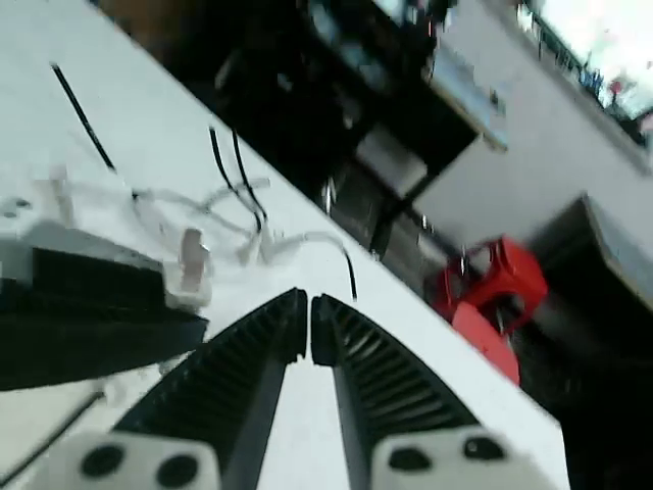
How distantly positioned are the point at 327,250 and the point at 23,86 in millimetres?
341

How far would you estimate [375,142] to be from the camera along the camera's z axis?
214.7 cm

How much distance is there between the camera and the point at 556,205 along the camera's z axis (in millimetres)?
2066

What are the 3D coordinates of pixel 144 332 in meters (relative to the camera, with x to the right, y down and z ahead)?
(-0.065, 0.029, 0.156)

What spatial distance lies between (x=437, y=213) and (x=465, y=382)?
1790 mm

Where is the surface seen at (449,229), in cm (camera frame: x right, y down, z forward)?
(57.3, -8.2, 231.8)

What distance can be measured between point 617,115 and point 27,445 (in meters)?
2.115

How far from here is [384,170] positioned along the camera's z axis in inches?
86.95

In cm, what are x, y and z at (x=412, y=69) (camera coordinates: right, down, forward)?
(25.5, -58.0, 152.6)

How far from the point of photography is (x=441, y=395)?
91 mm

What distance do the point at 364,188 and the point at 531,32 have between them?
0.934m

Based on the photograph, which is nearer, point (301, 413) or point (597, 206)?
point (301, 413)

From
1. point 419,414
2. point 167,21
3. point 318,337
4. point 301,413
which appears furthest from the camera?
point 167,21

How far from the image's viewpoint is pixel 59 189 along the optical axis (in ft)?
1.252

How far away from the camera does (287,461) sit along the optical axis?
372 millimetres

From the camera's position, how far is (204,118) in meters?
0.553

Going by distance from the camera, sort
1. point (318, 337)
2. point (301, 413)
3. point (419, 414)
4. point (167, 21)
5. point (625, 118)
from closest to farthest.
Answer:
point (419, 414) < point (318, 337) < point (301, 413) < point (167, 21) < point (625, 118)

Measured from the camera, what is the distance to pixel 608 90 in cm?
178.7

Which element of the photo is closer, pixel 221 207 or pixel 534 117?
pixel 221 207

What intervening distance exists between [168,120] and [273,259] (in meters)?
0.194

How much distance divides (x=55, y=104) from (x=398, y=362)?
17.82 inches

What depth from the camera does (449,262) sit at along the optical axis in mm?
2315

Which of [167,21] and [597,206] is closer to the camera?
[167,21]
